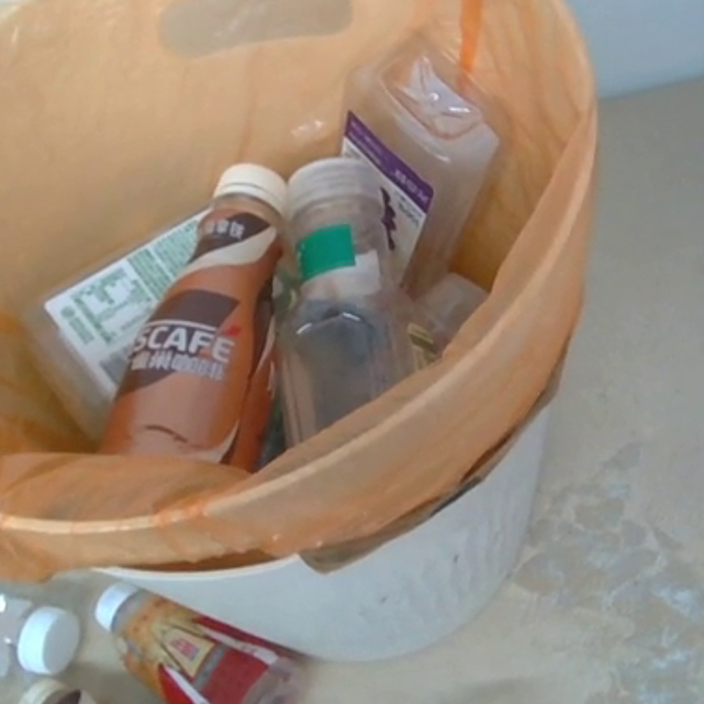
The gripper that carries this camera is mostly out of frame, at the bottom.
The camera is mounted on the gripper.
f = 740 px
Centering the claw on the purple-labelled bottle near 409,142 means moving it 2.4 cm to the right and 3.9 cm up.
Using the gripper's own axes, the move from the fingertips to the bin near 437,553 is 3.4 cm to the right, 9.6 cm down and 15.3 cm forward.
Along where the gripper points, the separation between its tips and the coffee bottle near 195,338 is 18.1 cm.
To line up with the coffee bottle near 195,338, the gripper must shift left.
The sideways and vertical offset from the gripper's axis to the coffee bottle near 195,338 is 5.5 cm to the left and 2.2 cm down.
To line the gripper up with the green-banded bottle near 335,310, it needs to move 0.5 cm to the left.
